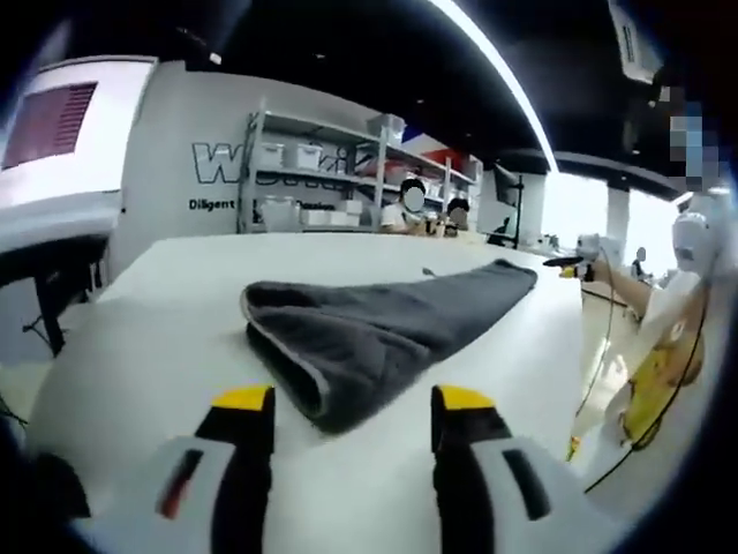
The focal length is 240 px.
(1) What is the depth value of the spot at pixel x=247, y=172, in centimeters?
Solution: 224.3 cm
(2) Is it the case that the spot at pixel x=231, y=455 is closer to the camera than the spot at pixel x=343, y=433?
Solution: yes
(3) Farther one, the spot at pixel x=253, y=127 or the spot at pixel x=194, y=395?
Solution: the spot at pixel x=253, y=127
(4) distance from camera to the spot at pixel x=445, y=149, in centimeters?
Solution: 452.0 cm
(5) please estimate depth for the spot at pixel x=249, y=345
Use centimeters.
Solution: 19.9 cm
(6) how far is it the spot at pixel x=253, y=127 to the spot at pixel x=194, y=395
Use centimeters.
Solution: 284.7 cm
